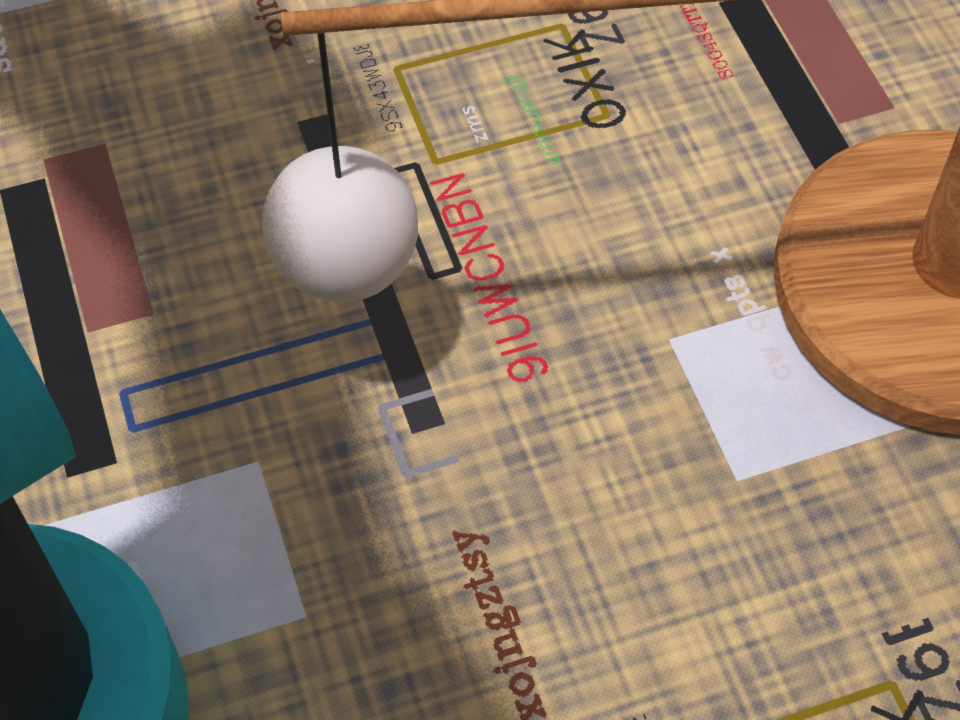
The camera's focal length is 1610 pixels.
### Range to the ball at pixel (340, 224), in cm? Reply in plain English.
Depth: 39.2cm.

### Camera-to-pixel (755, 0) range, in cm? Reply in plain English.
It's 53.0cm away.

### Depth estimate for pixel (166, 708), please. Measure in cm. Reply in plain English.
Somewhere near 37.2cm.

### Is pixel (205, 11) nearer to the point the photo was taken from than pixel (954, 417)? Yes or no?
no

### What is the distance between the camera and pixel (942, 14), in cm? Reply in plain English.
About 52.6cm from the camera.

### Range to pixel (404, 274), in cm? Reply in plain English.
It's roughly 47.2cm from the lens.

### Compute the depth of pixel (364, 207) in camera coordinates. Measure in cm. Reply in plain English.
Approximately 39.4cm.

